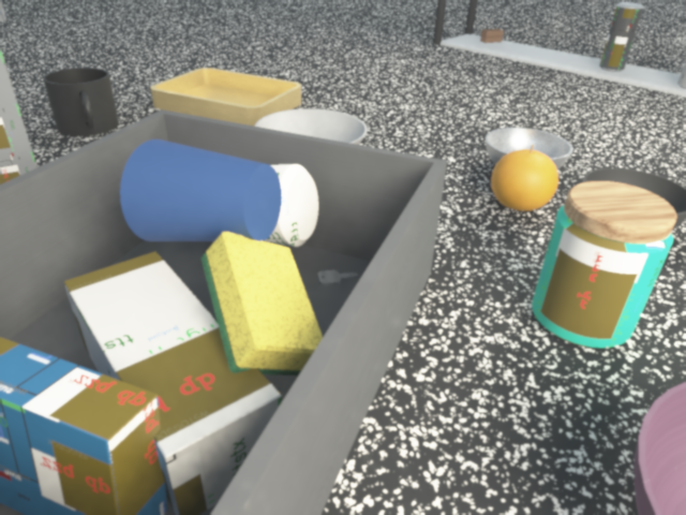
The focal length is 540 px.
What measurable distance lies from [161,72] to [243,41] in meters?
0.33

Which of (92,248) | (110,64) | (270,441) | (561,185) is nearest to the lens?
(270,441)

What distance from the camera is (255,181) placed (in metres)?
0.36

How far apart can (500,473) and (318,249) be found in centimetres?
28.7

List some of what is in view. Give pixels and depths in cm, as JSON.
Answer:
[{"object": "mug", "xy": [81, 101], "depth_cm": 75.3}, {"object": "box", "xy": [178, 365], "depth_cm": 32.9}, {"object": "tray", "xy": [226, 91], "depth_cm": 99.6}, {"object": "sponge", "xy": [259, 306], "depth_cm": 33.3}]

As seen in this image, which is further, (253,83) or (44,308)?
(253,83)

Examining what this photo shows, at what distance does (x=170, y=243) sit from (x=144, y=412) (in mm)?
314

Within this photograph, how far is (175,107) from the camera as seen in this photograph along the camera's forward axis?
2.946 feet

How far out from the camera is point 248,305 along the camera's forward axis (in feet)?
1.07

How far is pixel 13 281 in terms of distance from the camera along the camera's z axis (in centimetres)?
42.5

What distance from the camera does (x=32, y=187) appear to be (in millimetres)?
422

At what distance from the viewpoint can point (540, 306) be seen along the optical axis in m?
0.47

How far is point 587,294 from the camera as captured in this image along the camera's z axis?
0.42 m

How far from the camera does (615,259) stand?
0.40m

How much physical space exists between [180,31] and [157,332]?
129.0 cm

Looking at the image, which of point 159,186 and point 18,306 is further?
point 18,306

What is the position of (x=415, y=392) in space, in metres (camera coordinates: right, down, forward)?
(0.055, 0.101, 0.405)

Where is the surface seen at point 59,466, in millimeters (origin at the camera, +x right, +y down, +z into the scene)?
(-144, 106, 274)
